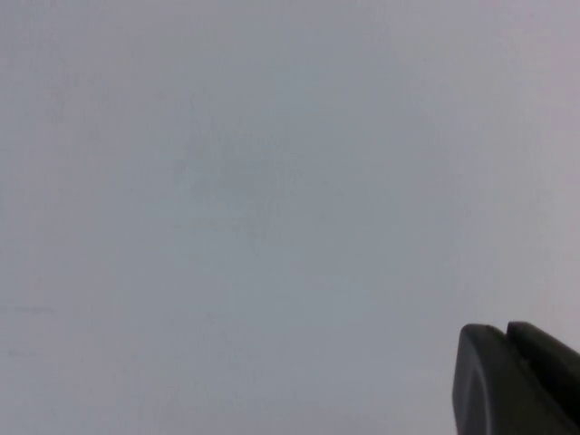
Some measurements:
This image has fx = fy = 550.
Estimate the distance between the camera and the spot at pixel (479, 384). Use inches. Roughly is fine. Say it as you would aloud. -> Four inches.
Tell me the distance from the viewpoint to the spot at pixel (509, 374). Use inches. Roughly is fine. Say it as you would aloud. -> Three inches.
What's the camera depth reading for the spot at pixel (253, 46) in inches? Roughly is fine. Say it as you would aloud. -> Eleven inches.
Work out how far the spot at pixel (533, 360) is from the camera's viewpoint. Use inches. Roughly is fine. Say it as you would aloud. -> Four inches.
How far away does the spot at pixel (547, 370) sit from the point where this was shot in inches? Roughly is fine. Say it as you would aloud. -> Four inches.
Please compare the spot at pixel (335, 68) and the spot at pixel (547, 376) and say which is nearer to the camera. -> The spot at pixel (547, 376).
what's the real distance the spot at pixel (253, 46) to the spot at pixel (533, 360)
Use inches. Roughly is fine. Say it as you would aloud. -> Nine inches.
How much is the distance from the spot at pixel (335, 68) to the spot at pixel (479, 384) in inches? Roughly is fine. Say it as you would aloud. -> Nine inches.
